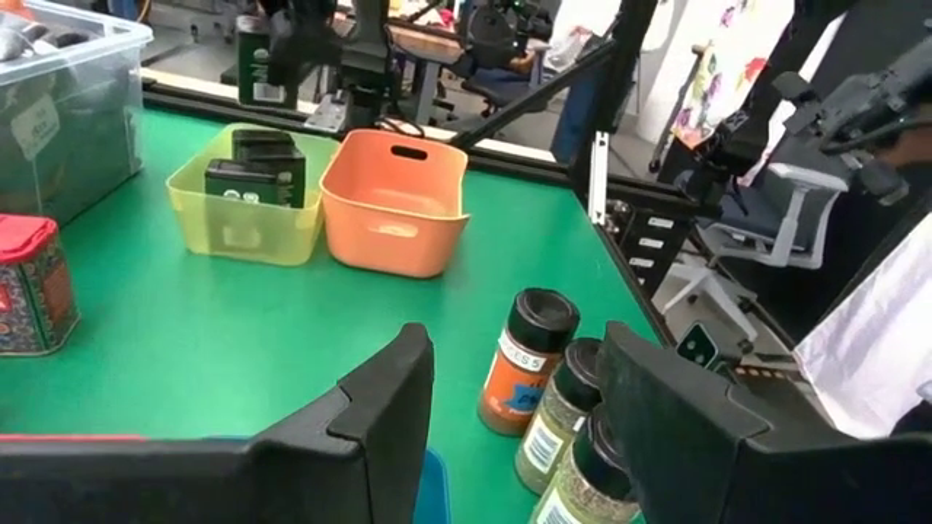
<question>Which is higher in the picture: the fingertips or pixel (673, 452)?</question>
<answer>the fingertips</answer>
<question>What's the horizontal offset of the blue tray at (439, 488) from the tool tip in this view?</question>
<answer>left 0.026 m</answer>
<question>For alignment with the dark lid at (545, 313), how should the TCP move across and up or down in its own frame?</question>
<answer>right 0.037 m, down 0.076 m</answer>
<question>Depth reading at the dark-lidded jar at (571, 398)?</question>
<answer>0.267 m</answer>
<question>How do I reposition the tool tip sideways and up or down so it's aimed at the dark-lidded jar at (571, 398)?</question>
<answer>right 0.047 m, down 0.106 m</answer>
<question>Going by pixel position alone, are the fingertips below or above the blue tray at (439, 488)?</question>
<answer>above</answer>
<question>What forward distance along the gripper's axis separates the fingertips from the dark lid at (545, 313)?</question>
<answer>0.179 m</answer>
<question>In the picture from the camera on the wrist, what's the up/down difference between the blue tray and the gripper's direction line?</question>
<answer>down 0.127 m</answer>
